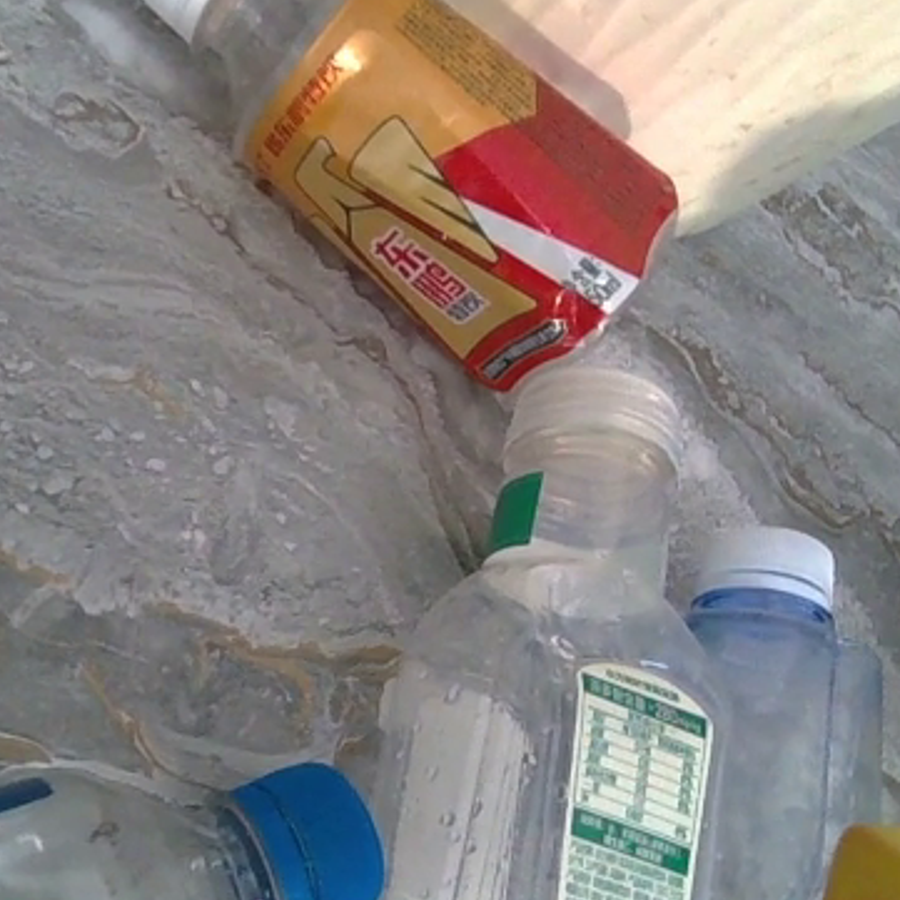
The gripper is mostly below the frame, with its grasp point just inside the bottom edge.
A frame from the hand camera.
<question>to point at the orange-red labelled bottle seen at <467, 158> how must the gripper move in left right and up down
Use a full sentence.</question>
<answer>Depth aside, aligning with the orange-red labelled bottle seen at <467, 158> needs a move of 3.0cm to the right and 5.1cm up.</answer>
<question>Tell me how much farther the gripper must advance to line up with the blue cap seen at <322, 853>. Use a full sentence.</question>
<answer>Ignoring sideways offset, the blue cap seen at <322, 853> is ahead of the fingertips along the gripper's axis by 5.8cm.</answer>
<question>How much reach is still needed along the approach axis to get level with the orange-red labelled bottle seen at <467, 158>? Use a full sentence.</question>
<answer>Projected onto the approach axis, the distance from the fingertips to the orange-red labelled bottle seen at <467, 158> comes to 15.6cm.</answer>
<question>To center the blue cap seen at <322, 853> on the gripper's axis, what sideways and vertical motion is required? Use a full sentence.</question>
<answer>In the gripper frame, pointing the fingers straight at the blue cap seen at <322, 853> calls for a shift of 0.1cm to the left and 5.2cm down.</answer>
